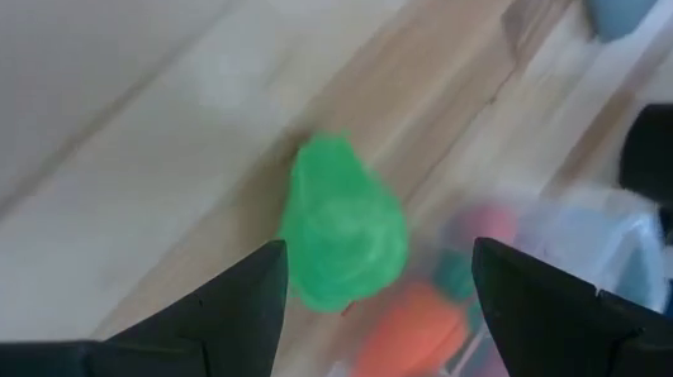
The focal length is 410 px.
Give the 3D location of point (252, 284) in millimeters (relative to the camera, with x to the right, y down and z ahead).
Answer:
(-16, 18, 79)

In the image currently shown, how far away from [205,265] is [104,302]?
0.034 metres

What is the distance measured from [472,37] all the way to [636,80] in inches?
8.18

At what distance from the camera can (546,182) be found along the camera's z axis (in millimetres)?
281

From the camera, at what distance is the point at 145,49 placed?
121mm

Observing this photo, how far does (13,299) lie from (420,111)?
0.166 m

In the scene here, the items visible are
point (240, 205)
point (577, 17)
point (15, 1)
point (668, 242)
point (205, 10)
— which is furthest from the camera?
point (668, 242)

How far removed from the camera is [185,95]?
0.131m

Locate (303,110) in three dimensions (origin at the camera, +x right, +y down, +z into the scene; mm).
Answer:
(-13, -30, 157)

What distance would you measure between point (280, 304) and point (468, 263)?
0.126 metres

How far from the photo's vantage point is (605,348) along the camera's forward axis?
2.32 inches

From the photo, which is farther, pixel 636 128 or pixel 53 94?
pixel 636 128

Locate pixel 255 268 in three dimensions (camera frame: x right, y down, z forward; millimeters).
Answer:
(-17, 17, 86)

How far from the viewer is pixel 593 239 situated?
0.156 meters

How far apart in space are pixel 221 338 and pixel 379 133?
0.436 feet

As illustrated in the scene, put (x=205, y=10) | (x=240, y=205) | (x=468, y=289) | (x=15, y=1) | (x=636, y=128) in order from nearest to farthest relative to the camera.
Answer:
(x=15, y=1) → (x=205, y=10) → (x=240, y=205) → (x=468, y=289) → (x=636, y=128)

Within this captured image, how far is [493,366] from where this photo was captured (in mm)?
162

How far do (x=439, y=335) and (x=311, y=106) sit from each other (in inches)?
4.56

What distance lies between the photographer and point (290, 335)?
189 mm

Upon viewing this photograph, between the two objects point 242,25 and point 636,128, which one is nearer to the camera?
point 242,25

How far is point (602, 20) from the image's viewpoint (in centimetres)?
24.5

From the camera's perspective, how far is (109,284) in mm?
136

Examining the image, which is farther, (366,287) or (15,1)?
(366,287)
